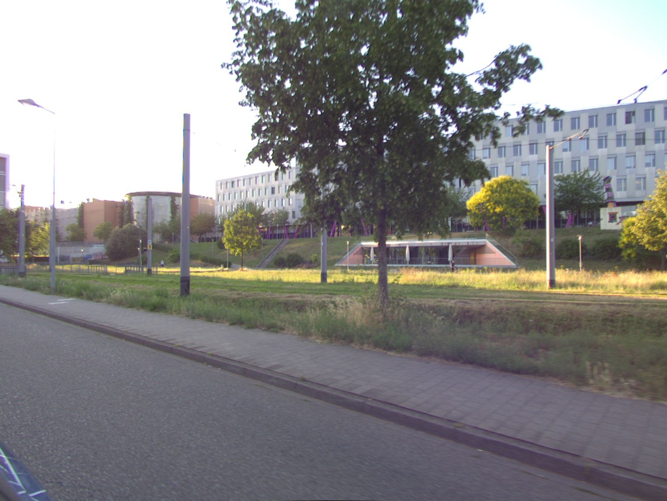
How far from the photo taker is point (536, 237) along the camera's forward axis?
202 feet

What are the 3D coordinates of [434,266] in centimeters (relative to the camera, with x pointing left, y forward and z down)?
(-1472, 6049, 226)

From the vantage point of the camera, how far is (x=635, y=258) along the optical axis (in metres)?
45.4

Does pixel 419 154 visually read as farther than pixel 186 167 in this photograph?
No

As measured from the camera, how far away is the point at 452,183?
22.3ft

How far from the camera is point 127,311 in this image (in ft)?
37.6

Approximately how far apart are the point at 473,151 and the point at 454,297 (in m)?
7.15

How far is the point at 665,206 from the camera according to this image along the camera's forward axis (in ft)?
103

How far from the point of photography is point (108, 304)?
1310 cm

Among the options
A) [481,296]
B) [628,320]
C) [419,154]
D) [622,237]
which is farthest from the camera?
[622,237]

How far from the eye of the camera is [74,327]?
375 inches

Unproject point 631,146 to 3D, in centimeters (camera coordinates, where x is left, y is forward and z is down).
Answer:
(-5052, 7028, -1707)

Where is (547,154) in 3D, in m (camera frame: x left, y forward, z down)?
(-9.39, 18.25, -4.10)

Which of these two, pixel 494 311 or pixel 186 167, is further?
pixel 186 167

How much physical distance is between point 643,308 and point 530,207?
2224 inches

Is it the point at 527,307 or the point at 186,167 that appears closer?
the point at 527,307

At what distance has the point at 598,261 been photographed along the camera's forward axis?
5029 cm

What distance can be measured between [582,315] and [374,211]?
18.3 ft

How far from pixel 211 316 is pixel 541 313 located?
7751 mm

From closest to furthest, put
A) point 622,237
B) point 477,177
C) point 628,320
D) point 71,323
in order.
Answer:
point 477,177 → point 628,320 → point 71,323 → point 622,237

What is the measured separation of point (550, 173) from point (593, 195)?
2104 inches

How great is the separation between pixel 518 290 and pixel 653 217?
23782 mm

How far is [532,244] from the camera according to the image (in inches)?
2187
